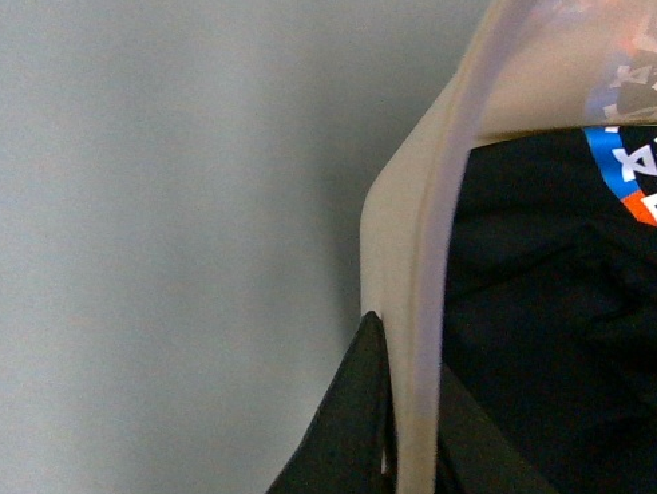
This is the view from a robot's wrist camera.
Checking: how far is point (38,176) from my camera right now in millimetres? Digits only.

310

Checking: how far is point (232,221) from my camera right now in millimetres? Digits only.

306

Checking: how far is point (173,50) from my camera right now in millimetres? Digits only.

305

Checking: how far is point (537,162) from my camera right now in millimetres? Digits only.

253

